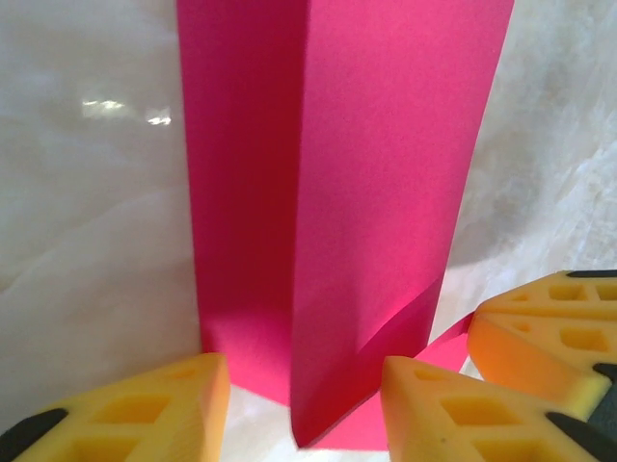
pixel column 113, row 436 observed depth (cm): 5.7
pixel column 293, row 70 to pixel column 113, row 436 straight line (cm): 6.6
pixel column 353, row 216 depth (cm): 9.1
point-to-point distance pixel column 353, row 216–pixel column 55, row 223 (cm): 6.1
